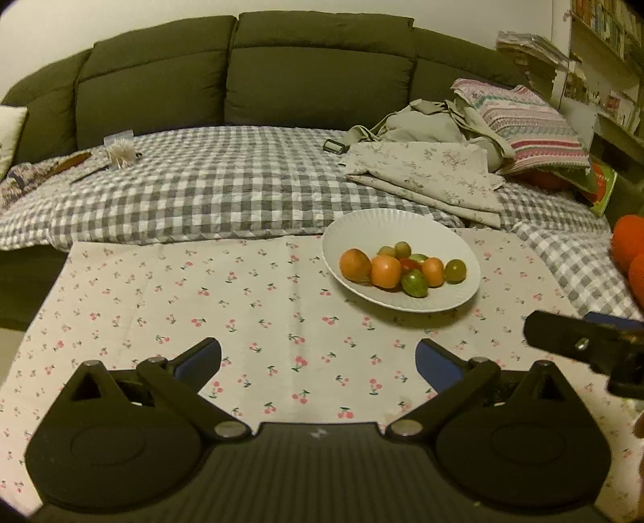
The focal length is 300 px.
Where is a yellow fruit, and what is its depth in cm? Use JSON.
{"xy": [354, 262], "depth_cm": 33.0}
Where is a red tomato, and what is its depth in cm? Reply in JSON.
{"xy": [407, 264], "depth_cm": 36.4}
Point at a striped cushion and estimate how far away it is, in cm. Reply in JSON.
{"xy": [544, 140], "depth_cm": 51.5}
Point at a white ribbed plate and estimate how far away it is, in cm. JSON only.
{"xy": [367, 229], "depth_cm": 44.0}
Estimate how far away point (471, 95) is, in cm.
62.0
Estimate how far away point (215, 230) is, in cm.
43.0
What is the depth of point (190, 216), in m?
0.426
